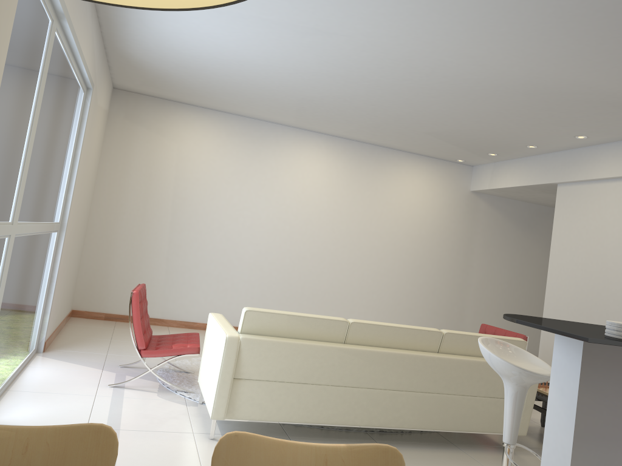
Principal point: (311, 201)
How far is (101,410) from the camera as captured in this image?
3.92 m

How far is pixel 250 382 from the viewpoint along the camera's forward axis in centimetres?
368

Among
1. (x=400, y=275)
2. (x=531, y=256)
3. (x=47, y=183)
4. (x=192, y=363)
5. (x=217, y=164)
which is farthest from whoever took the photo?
(x=531, y=256)

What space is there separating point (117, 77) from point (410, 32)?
14.0ft

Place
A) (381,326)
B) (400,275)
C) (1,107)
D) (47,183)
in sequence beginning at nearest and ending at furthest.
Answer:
(1,107) → (381,326) → (47,183) → (400,275)

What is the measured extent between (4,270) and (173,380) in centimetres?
209

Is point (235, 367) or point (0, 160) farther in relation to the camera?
point (235, 367)

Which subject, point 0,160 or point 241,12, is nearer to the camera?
point 0,160

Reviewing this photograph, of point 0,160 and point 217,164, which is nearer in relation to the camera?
point 0,160

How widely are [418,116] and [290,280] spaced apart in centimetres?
319

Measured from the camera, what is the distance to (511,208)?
9389mm

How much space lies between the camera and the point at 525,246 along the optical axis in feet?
31.0

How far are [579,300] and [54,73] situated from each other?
6.25m

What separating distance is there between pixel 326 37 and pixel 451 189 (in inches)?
201

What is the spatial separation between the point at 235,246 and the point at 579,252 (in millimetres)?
4640

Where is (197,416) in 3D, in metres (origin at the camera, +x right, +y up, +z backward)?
(-0.86, -1.64, -4.10)

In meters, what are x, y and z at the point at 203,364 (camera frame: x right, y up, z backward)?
(-0.87, -1.32, -4.32)

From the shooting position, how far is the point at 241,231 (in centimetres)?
796

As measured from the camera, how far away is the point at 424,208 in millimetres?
8882

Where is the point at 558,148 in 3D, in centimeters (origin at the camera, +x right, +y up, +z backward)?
(329, 70, -714)

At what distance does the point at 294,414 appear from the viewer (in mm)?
3808

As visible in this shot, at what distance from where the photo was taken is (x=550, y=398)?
2779mm

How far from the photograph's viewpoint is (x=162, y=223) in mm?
7634
